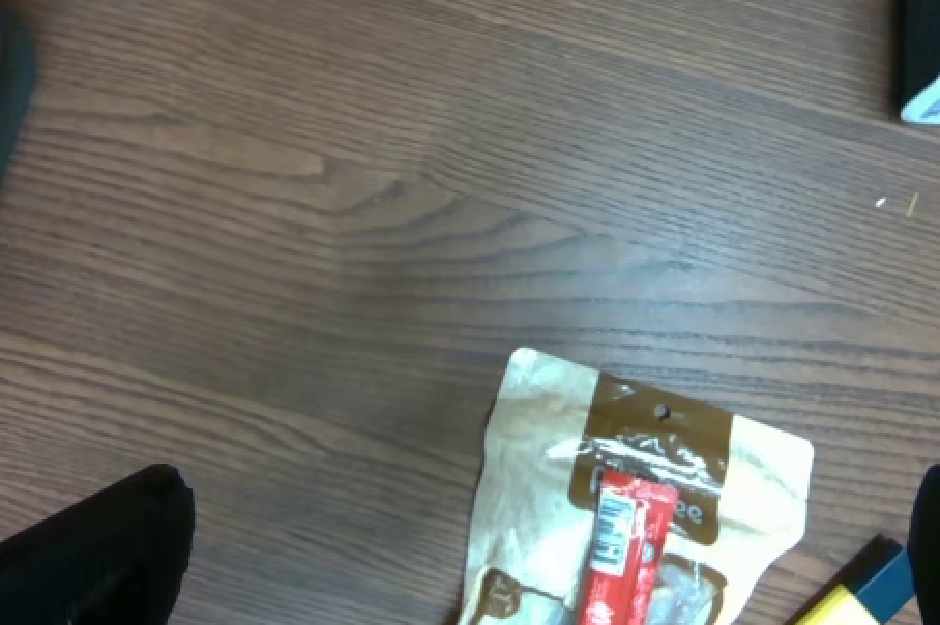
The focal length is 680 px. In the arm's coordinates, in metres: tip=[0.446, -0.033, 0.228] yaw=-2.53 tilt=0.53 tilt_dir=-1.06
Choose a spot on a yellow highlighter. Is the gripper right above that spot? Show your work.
Yellow highlighter: pixel (858, 607)
Going straight down, the gripper lands at: (512, 372)
Gap right in the picture ≈ 0.163 m
Gap up in the picture ≈ -0.108 m
Picture right, in the arm's axes = (cos(yaw), sin(yaw)) = (cos(-2.53), sin(-2.53)) = (-0.819, -0.574)
Picture up, in the arm's axes = (-sin(yaw), cos(yaw)) = (0.574, -0.819)
Move = gap right × picture right + gap up × picture up = 0.163 × (-0.819, -0.574) + (-0.108) × (0.574, -0.819) = (-0.195, -0.005) m
Goal = tip + move = (0.446, -0.033) + (-0.195, -0.005) = (0.251, -0.038) m
Length of the move = √((-0.195)² + (-0.005)²) = 0.195 m
Lined up (within 0.02 m)? 0.195 ≥ 0.02, so no
